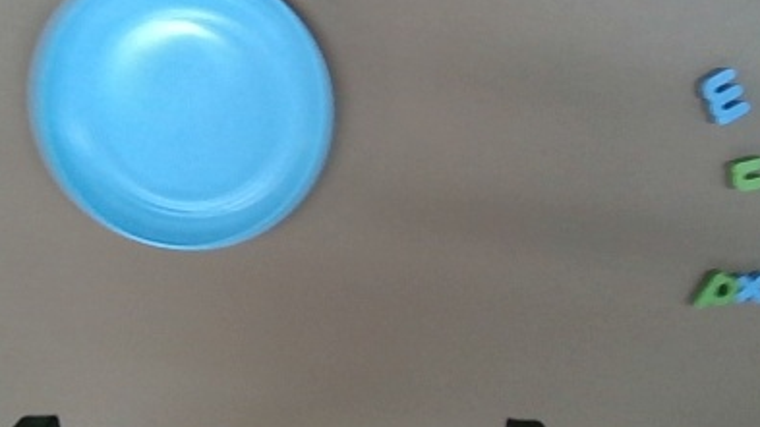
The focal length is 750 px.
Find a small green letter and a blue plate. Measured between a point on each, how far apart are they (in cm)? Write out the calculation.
Small green letter: at (716, 290), depth ≈ 57.4 cm
Blue plate: at (182, 87), depth ≈ 52.6 cm
Difference across the image ≈ 42.8 cm
Depth difference = 57.4 - 52.6 = 4.8 cm
Total distance = √(difference across the image² + depth difference²) = √(42.8² + 4.8²) = 43.1 cm
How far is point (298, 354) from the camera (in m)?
0.586
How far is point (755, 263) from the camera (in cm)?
57.4
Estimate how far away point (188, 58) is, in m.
0.520
